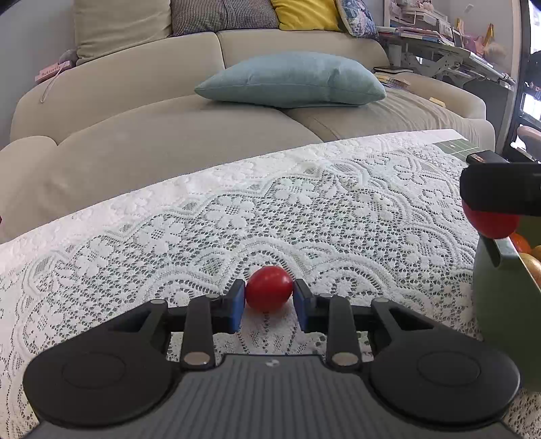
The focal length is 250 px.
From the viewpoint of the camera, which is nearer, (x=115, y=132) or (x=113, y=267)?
(x=113, y=267)

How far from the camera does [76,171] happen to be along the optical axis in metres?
0.362

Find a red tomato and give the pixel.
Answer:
(269,293)

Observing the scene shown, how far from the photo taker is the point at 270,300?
14.7 centimetres

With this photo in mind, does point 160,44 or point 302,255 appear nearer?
point 302,255

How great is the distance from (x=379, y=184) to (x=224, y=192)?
7.34 inches

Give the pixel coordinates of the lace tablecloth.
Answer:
[304, 209]

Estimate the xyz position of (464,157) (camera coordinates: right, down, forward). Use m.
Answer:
(0.376, -0.134, 0.375)

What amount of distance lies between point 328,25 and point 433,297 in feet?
4.486

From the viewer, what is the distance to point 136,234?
231 mm

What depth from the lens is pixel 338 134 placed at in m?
0.477

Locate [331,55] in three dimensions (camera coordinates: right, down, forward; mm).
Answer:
(160, -462, 560)

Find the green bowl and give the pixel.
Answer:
(497, 304)

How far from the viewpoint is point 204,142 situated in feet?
1.344

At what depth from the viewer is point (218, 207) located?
26.1cm

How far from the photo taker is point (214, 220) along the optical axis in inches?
9.61

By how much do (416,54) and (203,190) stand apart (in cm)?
165.4

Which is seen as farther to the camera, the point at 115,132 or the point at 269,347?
the point at 115,132

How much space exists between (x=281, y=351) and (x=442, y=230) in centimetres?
20.2

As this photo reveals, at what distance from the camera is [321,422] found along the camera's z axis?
40 mm
